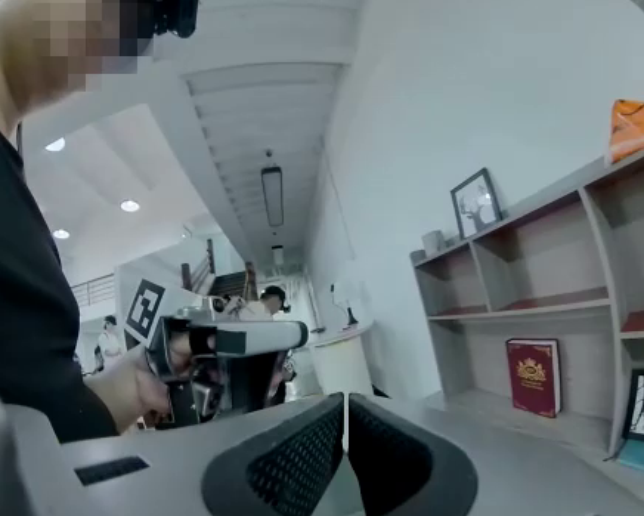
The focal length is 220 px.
In camera coordinates, point (333, 151) has a depth of 2.0 meters.
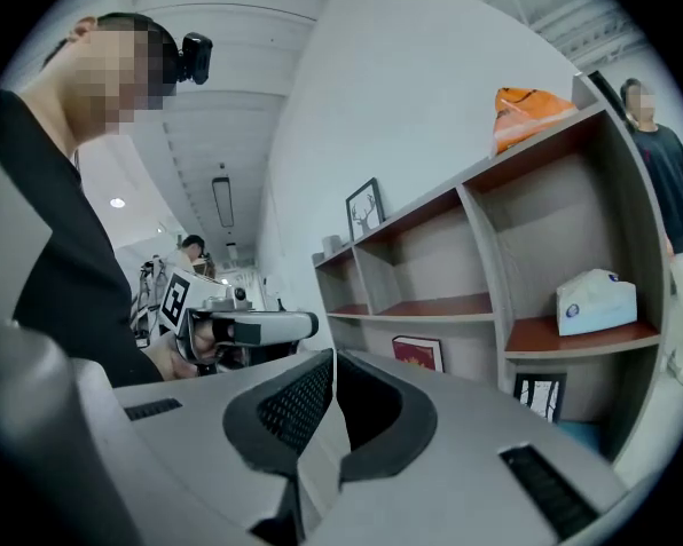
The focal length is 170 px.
In camera coordinates, point (423, 176) has a depth of 0.4 meters.
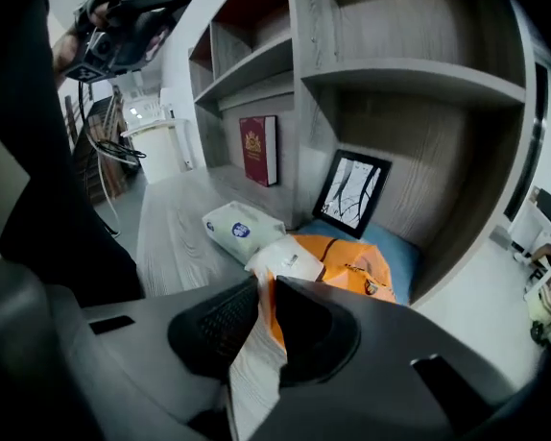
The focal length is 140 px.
In camera coordinates, point (156, 229) has a depth of 0.3 meters.
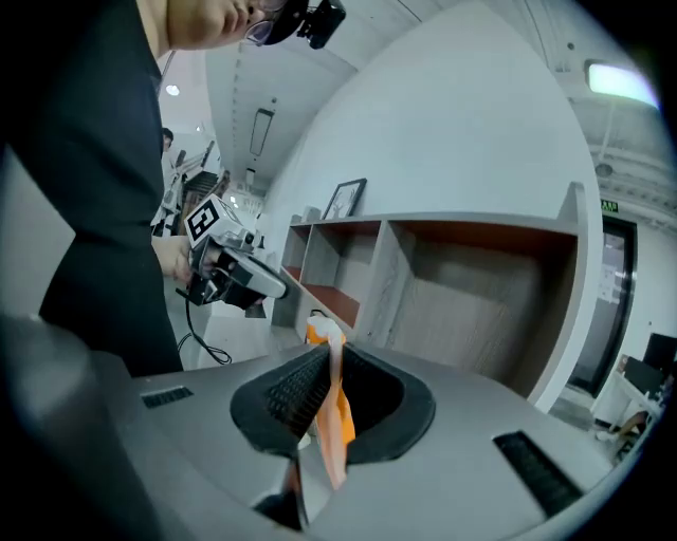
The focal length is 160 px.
In camera coordinates, point (271, 331) has a depth of 0.7 meters.
